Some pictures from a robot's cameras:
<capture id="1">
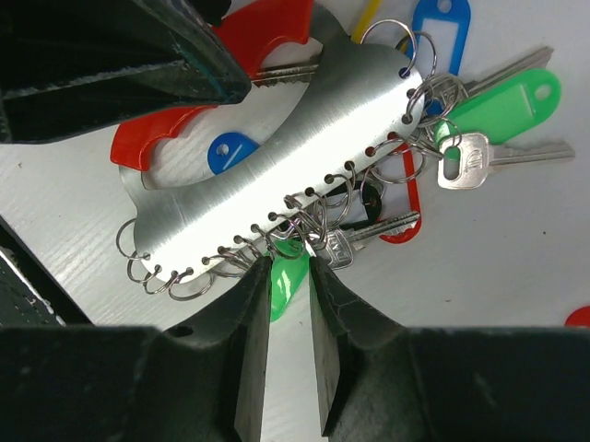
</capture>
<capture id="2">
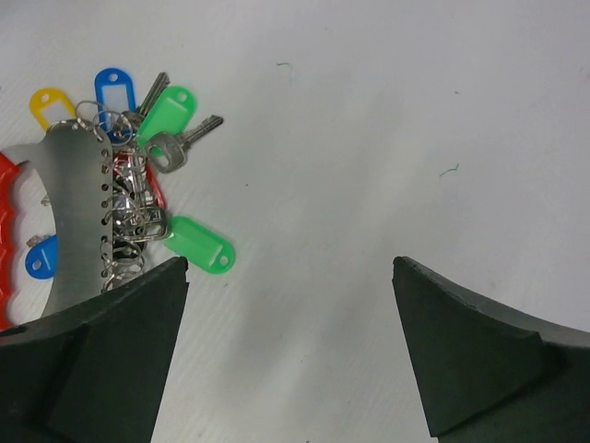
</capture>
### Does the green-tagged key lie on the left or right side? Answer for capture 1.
right

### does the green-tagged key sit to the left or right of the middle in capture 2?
left

